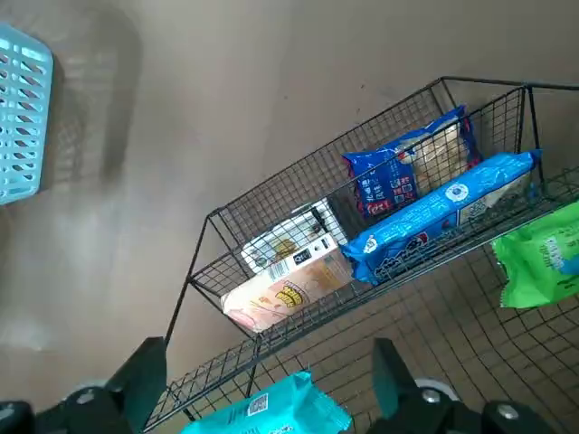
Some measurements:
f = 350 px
> Depth reading at the spot at column 384, row 246?
1. 65.4 centimetres
2. 38.6 centimetres
2. 38.6 centimetres
> Say whether the spot at column 270, row 146 is located less than 40 centimetres from the camera that shot this.
1. Yes
2. No
2. No
> camera distance: the spot at column 114, row 122 less than the spot at column 93, row 420?
1. No
2. Yes
1. No
> The spot at column 384, row 246 to the spot at column 93, row 420, how far?
1. 33.8 centimetres
2. 19.3 centimetres
3. 59.4 centimetres
4. 104.2 centimetres
1. 33.8 centimetres
> How far from the camera would you say the spot at column 65, row 194 is?
1. 87.3 centimetres
2. 61.1 centimetres
2. 61.1 centimetres
> From the camera's point of view, is the spot at column 549, row 126 more than 34 centimetres away?
1. Yes
2. No
1. Yes
> what's the real distance the spot at column 549, row 126 to the spot at column 239, row 202
1. 50.6 centimetres
2. 6.2 centimetres
3. 12.5 centimetres
4. 25.2 centimetres
1. 50.6 centimetres
